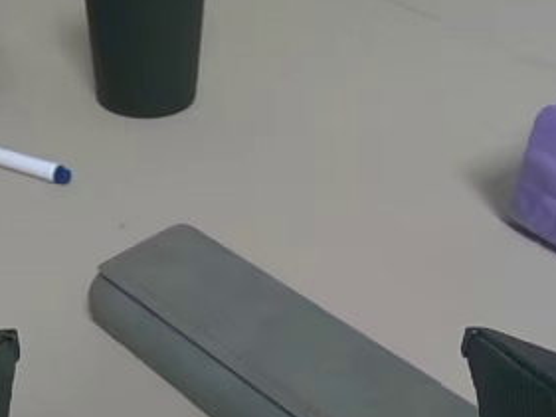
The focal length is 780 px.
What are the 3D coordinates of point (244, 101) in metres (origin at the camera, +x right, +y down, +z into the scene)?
(-0.023, -0.067, 0.509)

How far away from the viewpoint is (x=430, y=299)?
1.172 feet

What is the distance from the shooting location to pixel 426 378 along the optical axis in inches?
10.76

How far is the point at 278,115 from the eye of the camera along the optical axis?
496 mm

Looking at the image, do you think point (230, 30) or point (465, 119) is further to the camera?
point (230, 30)

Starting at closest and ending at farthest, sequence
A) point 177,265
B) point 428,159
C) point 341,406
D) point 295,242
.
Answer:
point 341,406 < point 177,265 < point 295,242 < point 428,159

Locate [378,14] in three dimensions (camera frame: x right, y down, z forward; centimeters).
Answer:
(7.7, -15.1, 65.3)

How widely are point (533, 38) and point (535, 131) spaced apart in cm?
27.2

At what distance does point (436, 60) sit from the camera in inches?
23.07

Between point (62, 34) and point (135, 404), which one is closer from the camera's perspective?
point (135, 404)

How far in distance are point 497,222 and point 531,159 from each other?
41mm

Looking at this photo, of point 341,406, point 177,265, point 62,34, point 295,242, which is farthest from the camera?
point 62,34

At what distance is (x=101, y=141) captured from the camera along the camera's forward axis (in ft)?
1.491

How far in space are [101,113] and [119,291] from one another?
20.5 centimetres

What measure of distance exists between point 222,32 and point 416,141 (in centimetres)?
19.7

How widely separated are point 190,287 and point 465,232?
6.44 inches

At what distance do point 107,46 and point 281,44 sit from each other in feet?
0.553

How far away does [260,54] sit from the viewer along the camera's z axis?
575mm

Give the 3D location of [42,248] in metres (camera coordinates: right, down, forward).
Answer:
(-0.113, 0.018, 0.364)

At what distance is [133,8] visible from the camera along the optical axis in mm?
437

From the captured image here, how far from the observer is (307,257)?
1.232 ft

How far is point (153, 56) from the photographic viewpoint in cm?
45.7

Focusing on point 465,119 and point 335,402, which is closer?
point 335,402
